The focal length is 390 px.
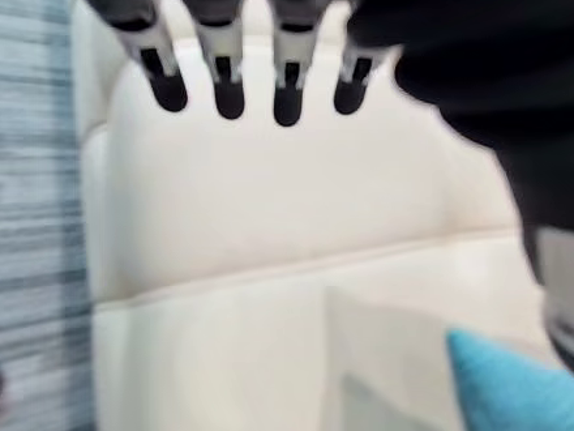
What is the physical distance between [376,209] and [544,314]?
238 mm

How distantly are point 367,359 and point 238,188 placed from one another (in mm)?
162

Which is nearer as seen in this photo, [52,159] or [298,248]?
[298,248]

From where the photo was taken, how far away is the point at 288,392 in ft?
0.90

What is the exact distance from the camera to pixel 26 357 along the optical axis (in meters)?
0.52

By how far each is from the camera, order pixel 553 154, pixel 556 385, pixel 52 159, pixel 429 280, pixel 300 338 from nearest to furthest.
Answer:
pixel 553 154, pixel 556 385, pixel 300 338, pixel 429 280, pixel 52 159

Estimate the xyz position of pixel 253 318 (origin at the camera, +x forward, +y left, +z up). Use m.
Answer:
(0.283, 0.024, -0.072)

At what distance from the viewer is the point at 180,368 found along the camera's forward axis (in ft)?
0.94

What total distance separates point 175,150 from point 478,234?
1.023 ft

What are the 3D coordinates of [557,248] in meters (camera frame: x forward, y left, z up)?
(0.091, -0.062, -0.007)

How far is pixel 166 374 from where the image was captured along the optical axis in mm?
296

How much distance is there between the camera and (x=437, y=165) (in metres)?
0.41

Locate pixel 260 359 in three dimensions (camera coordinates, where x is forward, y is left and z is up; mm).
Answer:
(277, 19, -99)

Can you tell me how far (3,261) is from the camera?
52.6 cm

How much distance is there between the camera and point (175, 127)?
31.2 cm

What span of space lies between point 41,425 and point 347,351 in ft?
1.44

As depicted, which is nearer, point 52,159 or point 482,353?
point 482,353

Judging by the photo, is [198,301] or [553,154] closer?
[553,154]

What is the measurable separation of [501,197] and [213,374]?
36.6cm

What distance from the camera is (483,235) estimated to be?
416 millimetres

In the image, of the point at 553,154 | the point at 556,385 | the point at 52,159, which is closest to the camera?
the point at 553,154

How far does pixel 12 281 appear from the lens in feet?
1.73

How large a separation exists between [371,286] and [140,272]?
18.9 cm
